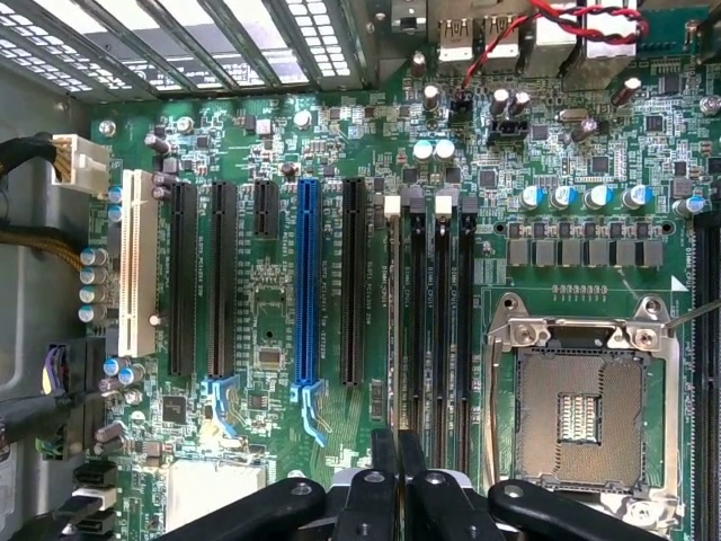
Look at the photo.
- From the CPU socket at (586, 418), how far is the motherboard at (272, 310) (centimeters)?
- approx. 14.4 cm
- Next, the distance between the spot at (577, 337) and the spot at (376, 69). Report lengths in centimeters.
- approx. 14.4 cm
- What's the camera's distance to the spot at (427, 135) (centimeters)?
- approx. 19.7 cm
- How far from the camera would you say the motherboard at (272, 310) is (centimeters)?
- approx. 20.7 cm
- From this vantage point, how far off is the CPU socket at (586, 418) (centimeters)?
- approx. 18.4 cm
- The spot at (312, 285) from the spot at (427, 135), distance (centimeters)?
- approx. 8.4 cm
- Taking depth into account, what's the distance between the spot at (373, 35) and the spot at (147, 136) (centimeters)?
- approx. 11.4 cm
